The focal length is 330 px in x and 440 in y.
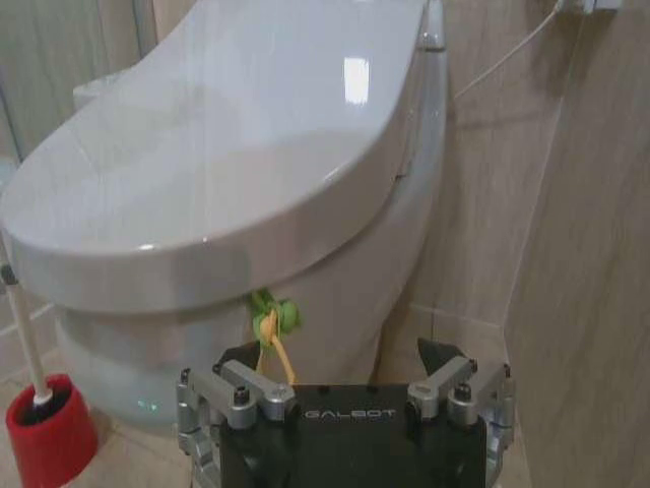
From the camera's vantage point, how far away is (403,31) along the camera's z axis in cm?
42.2

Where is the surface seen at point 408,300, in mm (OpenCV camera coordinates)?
(232, 113, 939)

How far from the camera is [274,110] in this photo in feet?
1.111

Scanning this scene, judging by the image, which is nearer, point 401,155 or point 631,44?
point 401,155

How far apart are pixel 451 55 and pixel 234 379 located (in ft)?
2.560

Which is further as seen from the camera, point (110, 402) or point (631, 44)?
point (631, 44)

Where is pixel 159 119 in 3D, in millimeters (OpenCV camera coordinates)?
(-180, -103, 352)

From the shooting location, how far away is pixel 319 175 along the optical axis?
0.268 m

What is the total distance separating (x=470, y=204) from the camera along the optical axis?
0.813 metres

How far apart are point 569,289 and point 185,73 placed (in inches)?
25.54

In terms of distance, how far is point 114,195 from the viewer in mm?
255

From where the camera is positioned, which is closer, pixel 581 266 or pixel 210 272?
pixel 210 272

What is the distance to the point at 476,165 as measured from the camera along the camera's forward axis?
0.786 m

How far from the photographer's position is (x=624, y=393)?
0.384 m

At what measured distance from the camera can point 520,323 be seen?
2.436 feet

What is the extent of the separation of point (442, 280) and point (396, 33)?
588 mm

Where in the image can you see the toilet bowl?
(335,306)

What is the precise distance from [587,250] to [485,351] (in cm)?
34.7
